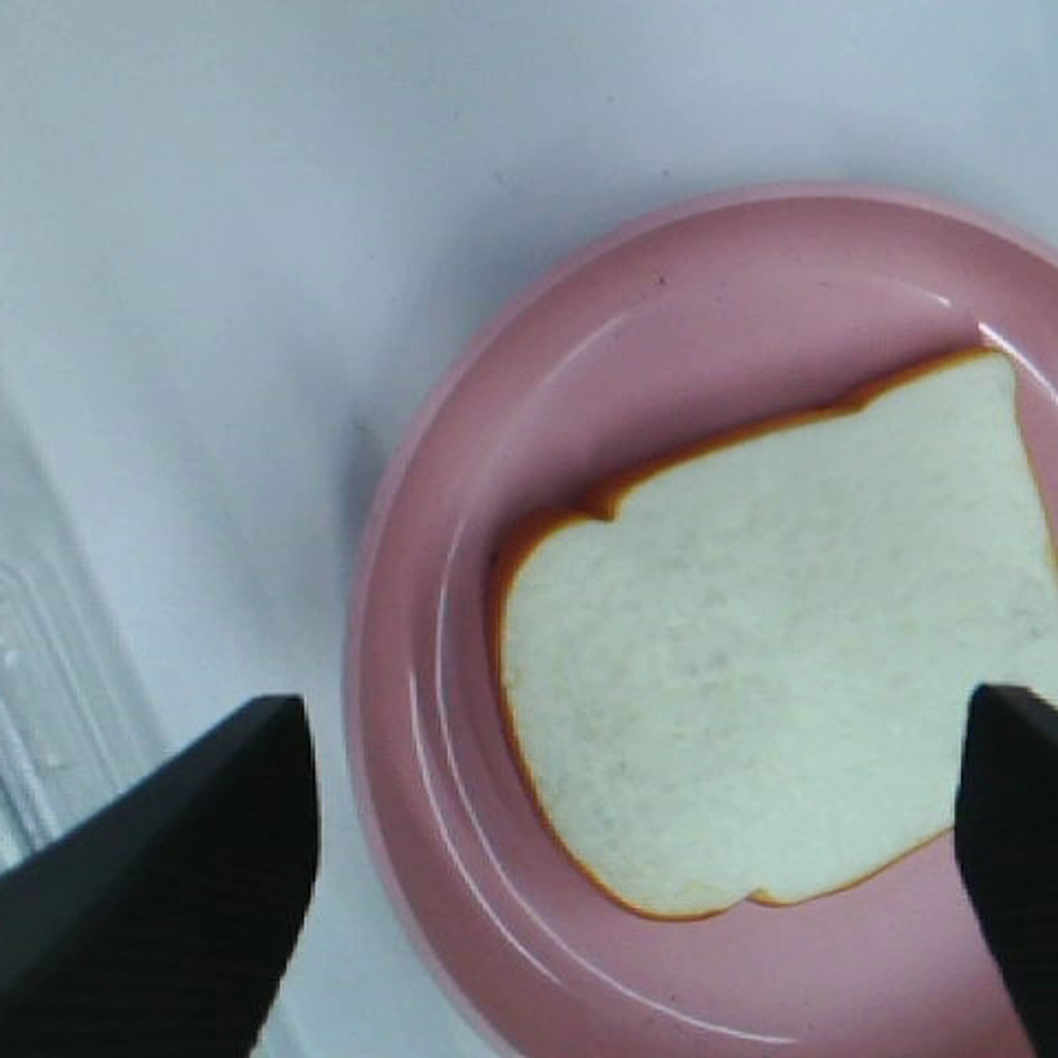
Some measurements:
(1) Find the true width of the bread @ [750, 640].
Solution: 13 cm
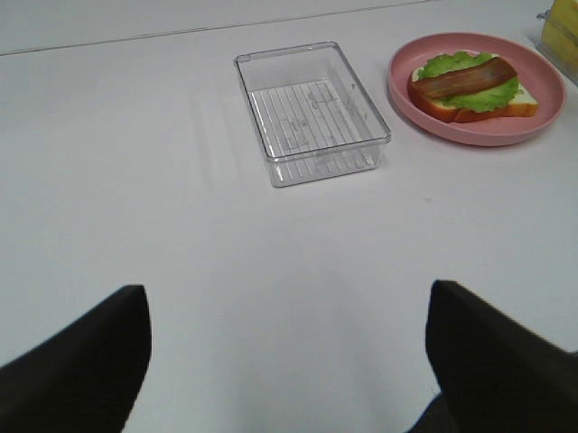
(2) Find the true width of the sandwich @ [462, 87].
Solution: 14 cm
